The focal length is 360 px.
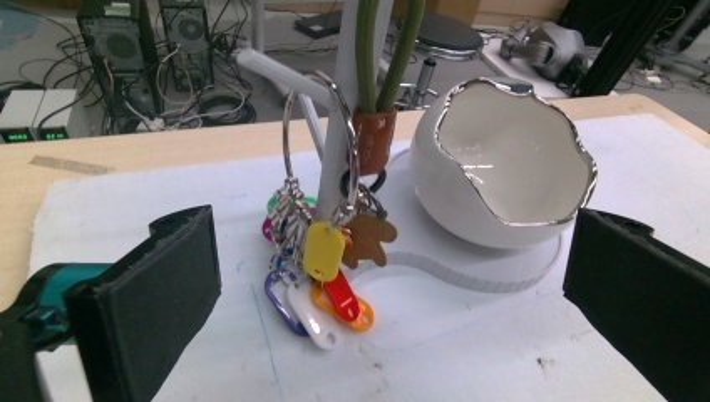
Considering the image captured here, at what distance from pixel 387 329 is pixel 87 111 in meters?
1.516

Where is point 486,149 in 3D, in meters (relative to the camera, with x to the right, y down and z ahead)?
(0.117, -0.046, 0.325)

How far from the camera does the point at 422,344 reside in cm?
24.2

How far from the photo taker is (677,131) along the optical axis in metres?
0.550

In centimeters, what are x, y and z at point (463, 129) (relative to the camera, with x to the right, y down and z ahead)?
(9.0, -6.0, 30.4)

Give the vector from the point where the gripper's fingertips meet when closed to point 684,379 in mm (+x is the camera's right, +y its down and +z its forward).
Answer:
(49, 24, -49)

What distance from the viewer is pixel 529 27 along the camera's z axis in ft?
7.965

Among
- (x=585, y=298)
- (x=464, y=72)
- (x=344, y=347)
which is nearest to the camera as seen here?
(x=585, y=298)

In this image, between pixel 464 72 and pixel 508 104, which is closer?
pixel 508 104

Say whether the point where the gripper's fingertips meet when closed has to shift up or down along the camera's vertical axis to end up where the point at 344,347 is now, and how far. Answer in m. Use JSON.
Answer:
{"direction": "down", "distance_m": 0.086}

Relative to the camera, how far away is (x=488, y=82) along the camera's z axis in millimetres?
264

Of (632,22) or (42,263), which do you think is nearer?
(42,263)

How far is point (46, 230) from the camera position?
0.830ft

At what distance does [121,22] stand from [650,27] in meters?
1.683

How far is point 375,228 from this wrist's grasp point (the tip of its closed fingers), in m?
0.106

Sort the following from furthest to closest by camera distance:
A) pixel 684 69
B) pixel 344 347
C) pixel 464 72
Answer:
1. pixel 684 69
2. pixel 464 72
3. pixel 344 347

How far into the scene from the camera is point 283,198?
24.3 cm

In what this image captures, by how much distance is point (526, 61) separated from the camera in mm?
2235

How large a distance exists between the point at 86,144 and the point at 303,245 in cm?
26.7

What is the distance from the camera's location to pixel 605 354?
26.0cm

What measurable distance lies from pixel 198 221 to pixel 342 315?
169mm

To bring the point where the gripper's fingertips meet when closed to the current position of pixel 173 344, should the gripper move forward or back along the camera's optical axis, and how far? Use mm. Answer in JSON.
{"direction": "back", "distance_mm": 44}

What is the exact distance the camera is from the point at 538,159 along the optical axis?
306 millimetres

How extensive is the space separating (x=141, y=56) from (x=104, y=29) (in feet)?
0.391

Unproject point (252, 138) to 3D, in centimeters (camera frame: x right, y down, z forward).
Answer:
(-11.1, -6.8, 39.1)

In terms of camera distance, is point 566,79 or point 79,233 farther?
point 566,79

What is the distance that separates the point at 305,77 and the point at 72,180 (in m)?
0.244
